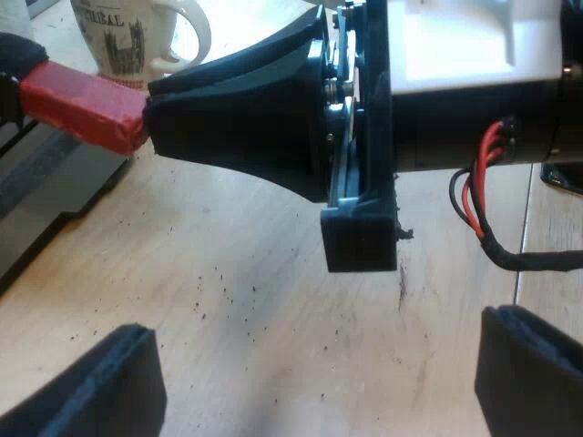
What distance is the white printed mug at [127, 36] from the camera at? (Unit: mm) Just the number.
401
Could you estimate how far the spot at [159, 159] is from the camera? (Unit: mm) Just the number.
402
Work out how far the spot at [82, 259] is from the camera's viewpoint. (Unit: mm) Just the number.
335
